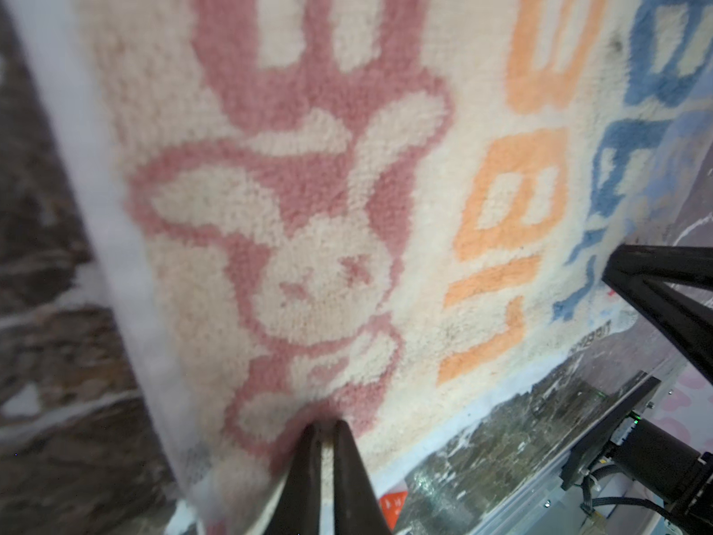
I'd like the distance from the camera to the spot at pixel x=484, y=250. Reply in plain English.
The camera is 95 mm from the spot at pixel x=484, y=250.
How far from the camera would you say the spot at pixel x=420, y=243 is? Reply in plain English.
The spot at pixel x=420, y=243 sits about 79 mm away.
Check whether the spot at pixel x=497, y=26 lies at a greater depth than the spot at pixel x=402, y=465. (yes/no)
No.
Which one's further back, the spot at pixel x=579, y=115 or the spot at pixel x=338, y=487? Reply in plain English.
The spot at pixel x=579, y=115 is deeper.
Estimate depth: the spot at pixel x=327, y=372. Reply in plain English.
80 mm.
